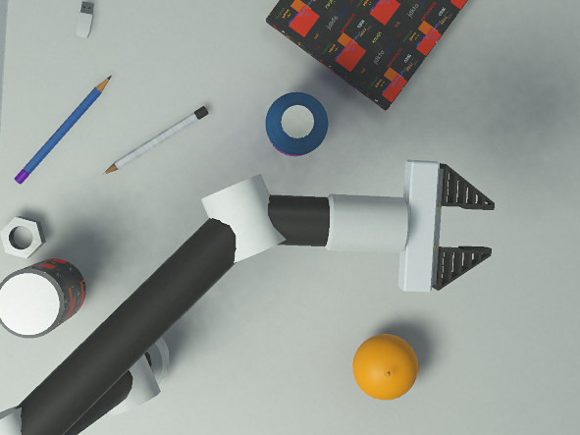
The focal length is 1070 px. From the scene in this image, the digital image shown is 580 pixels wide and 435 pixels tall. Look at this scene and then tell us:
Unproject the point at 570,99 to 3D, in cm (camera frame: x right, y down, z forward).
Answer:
(29.7, -12.4, 112.7)

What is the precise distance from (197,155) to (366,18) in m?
0.226

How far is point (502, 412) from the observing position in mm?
1141

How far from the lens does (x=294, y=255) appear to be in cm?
113.1

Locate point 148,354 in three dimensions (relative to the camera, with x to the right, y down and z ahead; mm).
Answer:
(-144, 140, 1094)

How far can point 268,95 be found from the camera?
1.123m

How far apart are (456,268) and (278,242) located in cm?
16.4

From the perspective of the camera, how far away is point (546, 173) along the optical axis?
1130 mm

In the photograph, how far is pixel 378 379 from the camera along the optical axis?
1076 millimetres

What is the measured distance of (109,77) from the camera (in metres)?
1.115

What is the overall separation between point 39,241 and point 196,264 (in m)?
0.290

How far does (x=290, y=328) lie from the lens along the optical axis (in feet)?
3.721

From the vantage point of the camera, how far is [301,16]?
1.092m

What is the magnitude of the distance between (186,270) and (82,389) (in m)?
0.125

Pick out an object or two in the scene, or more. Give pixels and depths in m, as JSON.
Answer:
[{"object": "nut", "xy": [11, 243], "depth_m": 1.111}, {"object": "pencil", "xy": [61, 132], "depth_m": 1.113}, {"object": "can", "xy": [39, 298], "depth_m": 1.007}, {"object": "bottle", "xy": [296, 124], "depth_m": 0.985}]
